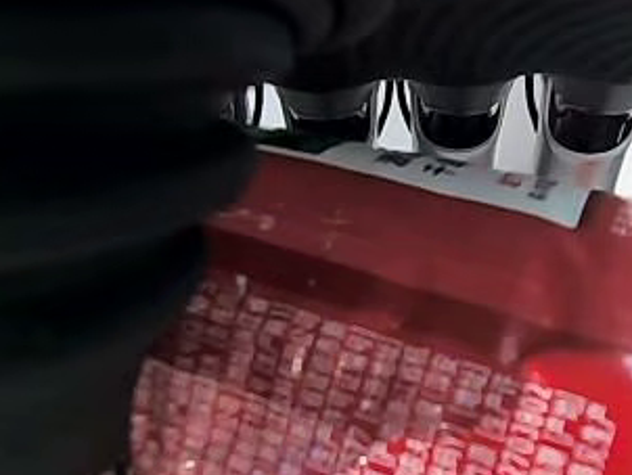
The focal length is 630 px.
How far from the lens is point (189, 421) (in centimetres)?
8.2

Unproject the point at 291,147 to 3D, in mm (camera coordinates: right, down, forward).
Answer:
(-4, -14, 105)

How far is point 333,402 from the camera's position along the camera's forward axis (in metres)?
0.075

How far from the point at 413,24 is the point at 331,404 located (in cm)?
4.6

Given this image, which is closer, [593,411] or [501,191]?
[593,411]

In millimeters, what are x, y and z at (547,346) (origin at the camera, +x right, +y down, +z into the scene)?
(27, 13, 70)

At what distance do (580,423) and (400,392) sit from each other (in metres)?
0.021

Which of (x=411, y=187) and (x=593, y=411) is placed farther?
(x=411, y=187)

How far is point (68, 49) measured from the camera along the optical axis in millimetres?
46

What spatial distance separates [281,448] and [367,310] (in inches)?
0.78

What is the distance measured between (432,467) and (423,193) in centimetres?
3.8

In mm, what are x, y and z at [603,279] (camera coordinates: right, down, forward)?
(35, 5, 74)

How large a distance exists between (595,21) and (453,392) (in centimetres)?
4.5

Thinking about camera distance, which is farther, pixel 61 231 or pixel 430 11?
pixel 430 11

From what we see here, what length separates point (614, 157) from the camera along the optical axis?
0.367ft

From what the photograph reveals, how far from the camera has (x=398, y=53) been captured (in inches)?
3.20

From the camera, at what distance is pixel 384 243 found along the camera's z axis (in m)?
0.083

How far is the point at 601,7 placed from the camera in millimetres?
68

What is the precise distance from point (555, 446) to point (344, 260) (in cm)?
3.5

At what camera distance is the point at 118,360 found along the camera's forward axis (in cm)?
6.4

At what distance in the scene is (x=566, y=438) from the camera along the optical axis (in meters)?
0.066
